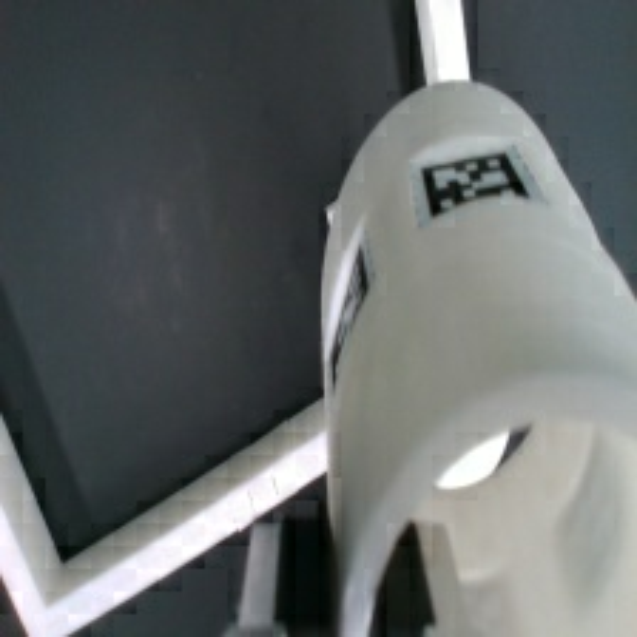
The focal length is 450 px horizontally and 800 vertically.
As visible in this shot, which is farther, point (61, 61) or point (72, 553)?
point (72, 553)

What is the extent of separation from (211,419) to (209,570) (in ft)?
0.277

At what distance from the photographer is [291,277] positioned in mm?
348

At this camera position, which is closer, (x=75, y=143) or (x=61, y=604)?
(x=75, y=143)

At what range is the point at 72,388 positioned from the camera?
34.6 centimetres

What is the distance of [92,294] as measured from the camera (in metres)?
0.333

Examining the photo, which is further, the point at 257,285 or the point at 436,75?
the point at 257,285

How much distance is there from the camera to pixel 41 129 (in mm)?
306

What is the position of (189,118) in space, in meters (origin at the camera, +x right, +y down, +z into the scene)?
(-0.094, -0.077, 0.315)

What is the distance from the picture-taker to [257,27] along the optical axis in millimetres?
308

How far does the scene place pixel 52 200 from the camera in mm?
316

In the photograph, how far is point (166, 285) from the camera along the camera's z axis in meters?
0.338

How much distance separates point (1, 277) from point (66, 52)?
0.106m

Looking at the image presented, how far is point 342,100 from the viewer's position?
32.5 cm

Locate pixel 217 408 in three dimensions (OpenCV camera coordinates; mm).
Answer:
(-85, 43, 363)

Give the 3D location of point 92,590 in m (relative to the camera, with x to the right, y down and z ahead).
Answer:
(-0.182, 0.123, 0.356)

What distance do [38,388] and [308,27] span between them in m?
0.253

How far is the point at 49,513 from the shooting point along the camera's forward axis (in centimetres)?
36.4

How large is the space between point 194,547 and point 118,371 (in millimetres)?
98

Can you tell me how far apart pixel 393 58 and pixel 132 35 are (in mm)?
179

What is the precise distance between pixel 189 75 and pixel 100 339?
0.432ft
